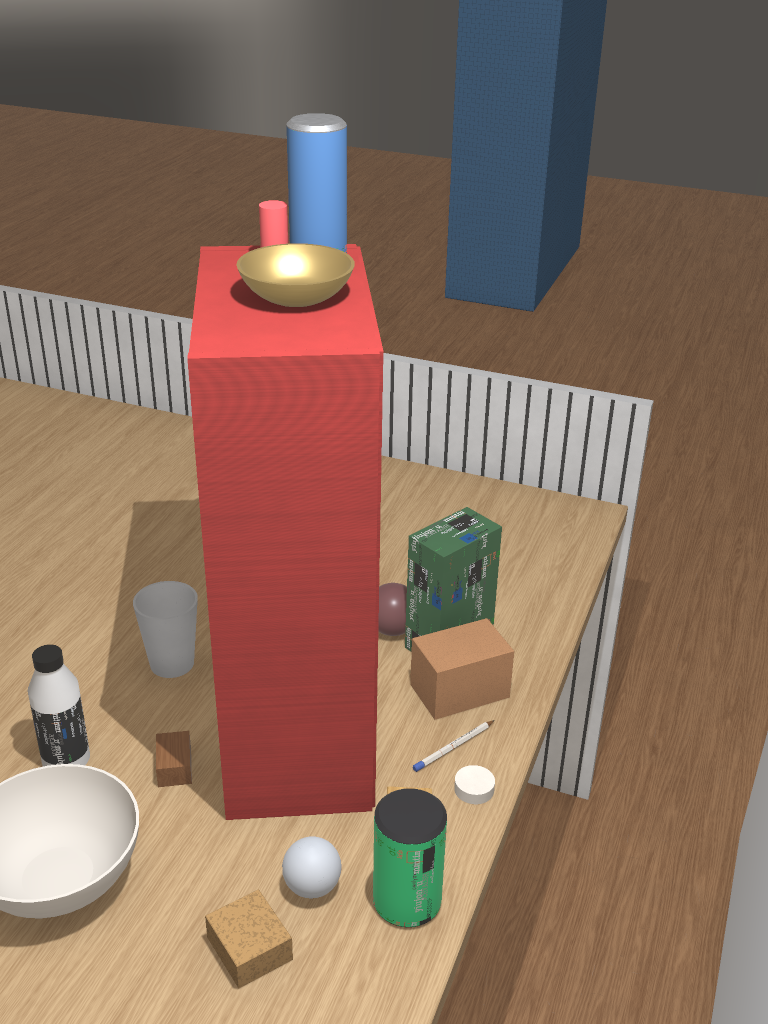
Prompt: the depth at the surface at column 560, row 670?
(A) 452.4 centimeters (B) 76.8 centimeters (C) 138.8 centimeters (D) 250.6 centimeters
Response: C

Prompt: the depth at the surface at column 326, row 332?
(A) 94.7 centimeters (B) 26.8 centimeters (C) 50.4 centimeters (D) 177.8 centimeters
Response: A

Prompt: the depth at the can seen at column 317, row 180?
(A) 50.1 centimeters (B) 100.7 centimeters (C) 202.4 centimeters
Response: B

